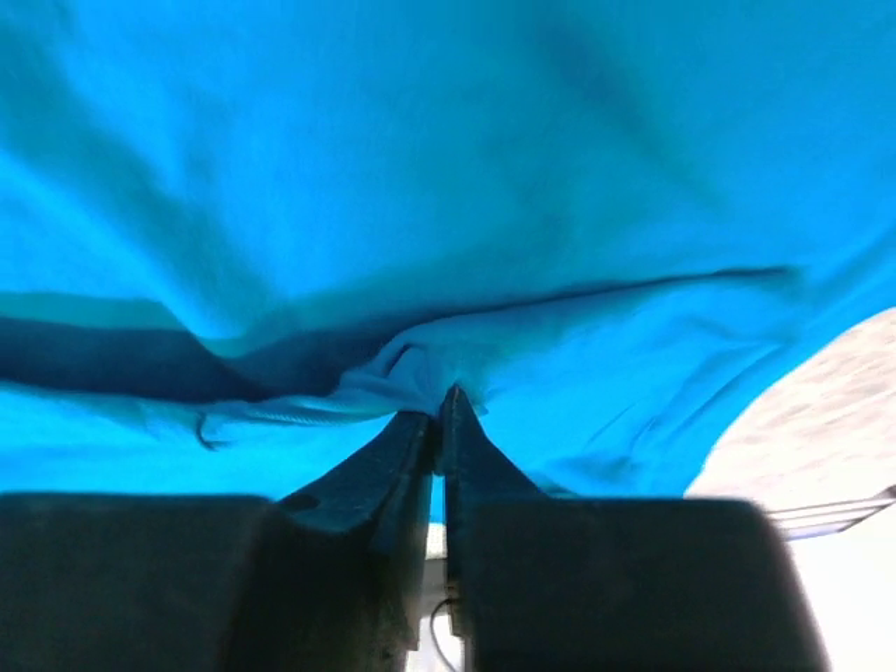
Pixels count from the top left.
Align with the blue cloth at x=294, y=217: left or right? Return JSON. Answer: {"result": "left"}
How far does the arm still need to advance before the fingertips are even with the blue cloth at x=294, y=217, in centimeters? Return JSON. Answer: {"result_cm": 1.9}
